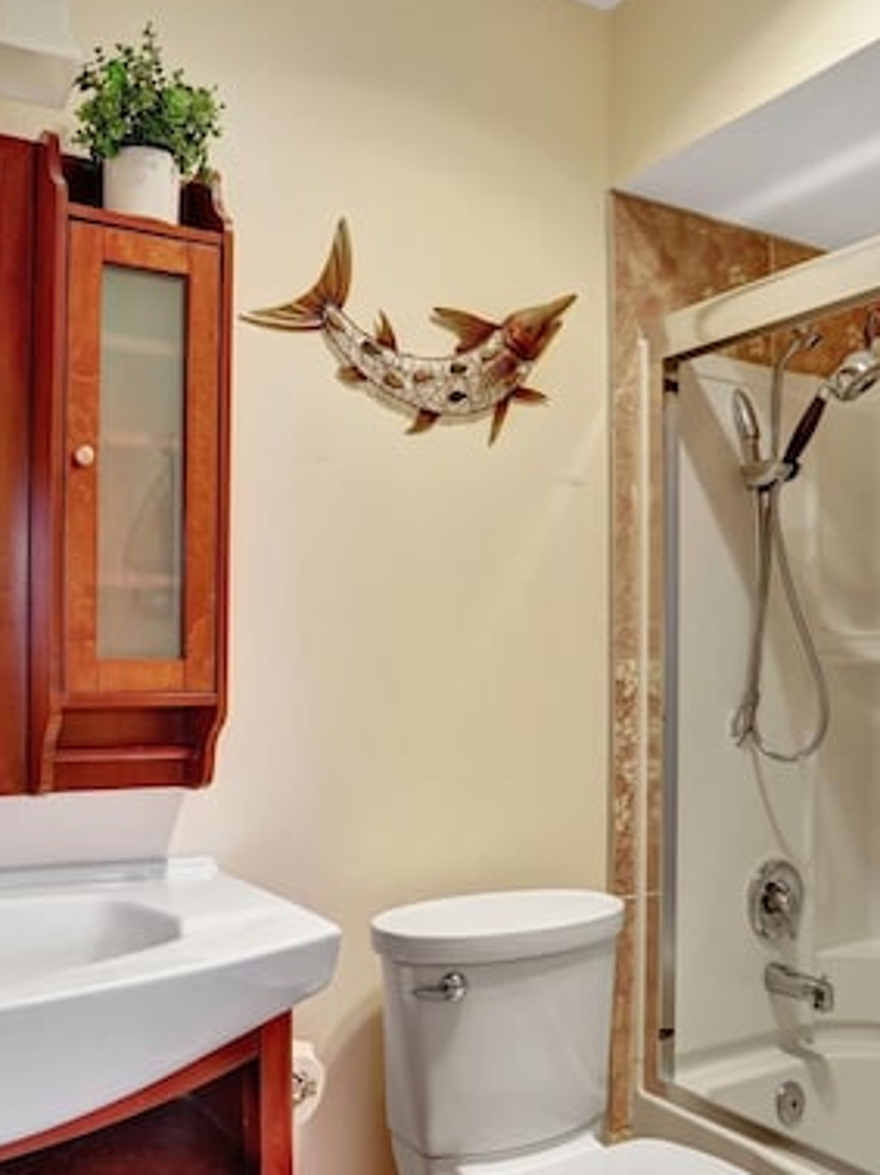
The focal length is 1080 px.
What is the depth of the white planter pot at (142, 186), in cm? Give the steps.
Edges: (101, 185), (182, 185)
True size ≈ 11.2 cm
Apparent size = 182 - 101 = 81 px
Depth = focal length × true size / apparent size = 1080 × 11.2 / 81 = 149.3 cm
